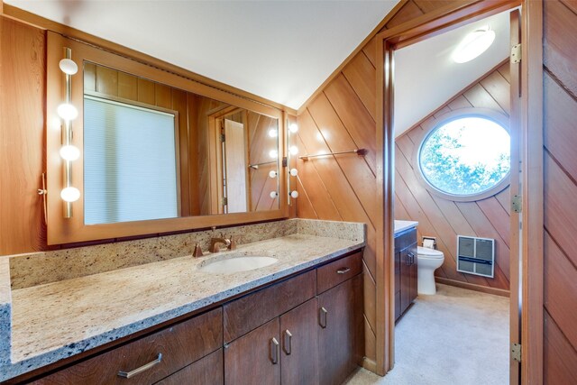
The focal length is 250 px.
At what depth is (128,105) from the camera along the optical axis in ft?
4.19

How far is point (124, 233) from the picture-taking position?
1211 millimetres

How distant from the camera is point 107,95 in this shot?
1.20m

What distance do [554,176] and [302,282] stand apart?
1238 mm

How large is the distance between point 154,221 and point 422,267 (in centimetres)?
278

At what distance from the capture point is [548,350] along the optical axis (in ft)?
3.71

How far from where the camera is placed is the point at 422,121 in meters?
3.21

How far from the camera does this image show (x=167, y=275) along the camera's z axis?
3.57 ft

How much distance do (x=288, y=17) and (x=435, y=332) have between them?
260cm

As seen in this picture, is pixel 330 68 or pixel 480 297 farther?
pixel 480 297

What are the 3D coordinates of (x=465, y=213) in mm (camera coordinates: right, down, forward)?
(2086, 244, 2959)

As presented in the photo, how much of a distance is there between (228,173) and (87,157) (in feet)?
2.52

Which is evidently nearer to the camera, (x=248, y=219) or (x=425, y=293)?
(x=248, y=219)

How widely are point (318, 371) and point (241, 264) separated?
71 centimetres

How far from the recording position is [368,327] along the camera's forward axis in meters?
1.73

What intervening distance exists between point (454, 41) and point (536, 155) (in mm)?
1422

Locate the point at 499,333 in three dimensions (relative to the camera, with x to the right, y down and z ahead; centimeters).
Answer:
(175, 117, 208)

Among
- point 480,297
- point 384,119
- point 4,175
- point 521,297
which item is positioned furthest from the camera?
point 480,297

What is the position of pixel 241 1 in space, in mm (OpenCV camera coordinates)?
(-239, -963, 1267)

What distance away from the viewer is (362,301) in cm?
174

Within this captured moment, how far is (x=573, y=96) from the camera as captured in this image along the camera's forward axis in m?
1.08

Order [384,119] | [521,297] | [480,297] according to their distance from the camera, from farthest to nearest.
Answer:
[480,297]
[384,119]
[521,297]

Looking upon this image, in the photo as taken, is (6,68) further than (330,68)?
No
